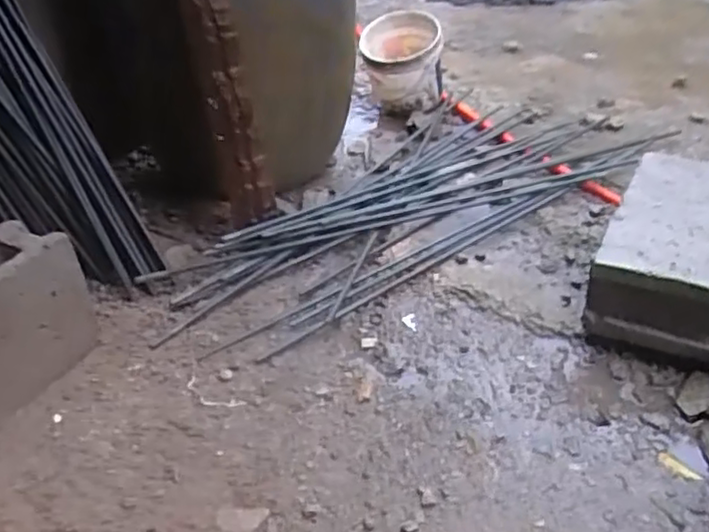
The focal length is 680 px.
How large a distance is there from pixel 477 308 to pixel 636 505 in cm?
36.6

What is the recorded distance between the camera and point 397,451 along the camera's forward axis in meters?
0.85

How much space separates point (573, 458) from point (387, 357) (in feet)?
0.95

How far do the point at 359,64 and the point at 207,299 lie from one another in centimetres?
88.0

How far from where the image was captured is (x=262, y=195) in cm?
116.0

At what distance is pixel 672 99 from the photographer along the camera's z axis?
4.898 feet

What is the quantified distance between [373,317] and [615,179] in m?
0.58

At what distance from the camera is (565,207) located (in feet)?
4.00

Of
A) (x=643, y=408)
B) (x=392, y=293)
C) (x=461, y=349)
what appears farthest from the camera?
(x=392, y=293)

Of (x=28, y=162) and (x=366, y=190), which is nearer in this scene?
(x=28, y=162)

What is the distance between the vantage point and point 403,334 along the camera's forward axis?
1011 millimetres

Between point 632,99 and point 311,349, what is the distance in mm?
998

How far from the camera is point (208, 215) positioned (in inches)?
50.67

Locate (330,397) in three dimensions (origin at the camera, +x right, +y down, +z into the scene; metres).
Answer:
(-0.033, 0.180, 0.926)

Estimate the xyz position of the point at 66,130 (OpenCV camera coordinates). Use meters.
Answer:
(-0.451, -0.212, 1.070)

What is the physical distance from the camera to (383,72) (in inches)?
59.78

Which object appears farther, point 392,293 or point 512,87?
point 512,87

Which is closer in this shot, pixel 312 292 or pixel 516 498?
pixel 516 498

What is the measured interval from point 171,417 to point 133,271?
0.32 meters

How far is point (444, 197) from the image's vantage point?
1.25 meters

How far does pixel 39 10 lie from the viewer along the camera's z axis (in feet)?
4.16

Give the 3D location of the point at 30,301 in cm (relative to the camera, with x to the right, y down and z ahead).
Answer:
(-43.0, 4.7, 90.8)

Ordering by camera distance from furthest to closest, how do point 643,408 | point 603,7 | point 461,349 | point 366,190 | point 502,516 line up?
point 603,7
point 366,190
point 461,349
point 643,408
point 502,516
